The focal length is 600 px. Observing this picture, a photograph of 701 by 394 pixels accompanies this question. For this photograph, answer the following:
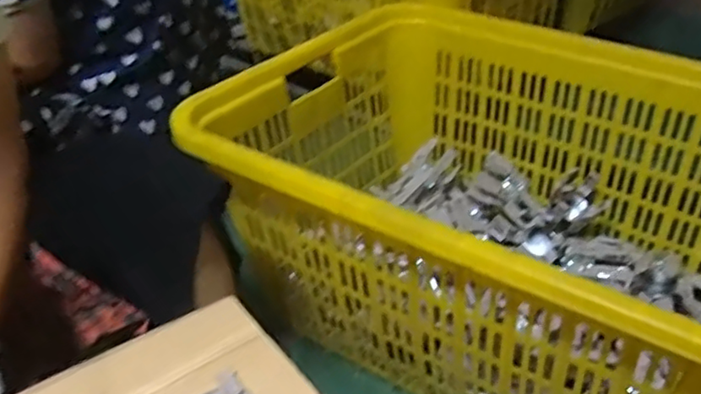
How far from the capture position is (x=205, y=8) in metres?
1.216

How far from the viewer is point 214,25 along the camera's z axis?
124.5cm

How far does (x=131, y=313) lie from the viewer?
2.642ft

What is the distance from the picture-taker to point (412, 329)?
0.777 m

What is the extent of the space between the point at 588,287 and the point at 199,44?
35.15 inches

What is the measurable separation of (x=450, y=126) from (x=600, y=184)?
1.086ft

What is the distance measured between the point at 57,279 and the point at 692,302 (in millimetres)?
905

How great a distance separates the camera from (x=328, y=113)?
3.651 feet

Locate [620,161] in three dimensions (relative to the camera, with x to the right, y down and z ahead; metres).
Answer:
(0.482, -0.064, 1.026)

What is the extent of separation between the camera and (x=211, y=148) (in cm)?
79.1

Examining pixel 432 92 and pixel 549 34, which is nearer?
pixel 549 34

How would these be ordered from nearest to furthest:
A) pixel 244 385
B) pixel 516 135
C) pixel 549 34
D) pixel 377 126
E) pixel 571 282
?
pixel 571 282, pixel 244 385, pixel 549 34, pixel 516 135, pixel 377 126

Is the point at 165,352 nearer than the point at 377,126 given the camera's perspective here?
Yes

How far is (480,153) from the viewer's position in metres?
1.215

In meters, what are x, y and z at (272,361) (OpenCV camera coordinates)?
(-0.077, 0.171, 0.622)

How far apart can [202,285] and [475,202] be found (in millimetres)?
590

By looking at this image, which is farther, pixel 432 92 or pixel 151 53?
pixel 432 92

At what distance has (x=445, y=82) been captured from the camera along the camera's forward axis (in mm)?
1213

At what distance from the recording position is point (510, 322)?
0.651 meters

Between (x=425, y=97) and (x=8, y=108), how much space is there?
73.4 centimetres

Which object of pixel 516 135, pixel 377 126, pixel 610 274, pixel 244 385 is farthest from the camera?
pixel 377 126

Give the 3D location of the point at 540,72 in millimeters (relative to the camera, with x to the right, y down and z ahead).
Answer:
(343, -221, 1068)

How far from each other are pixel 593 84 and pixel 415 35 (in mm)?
356
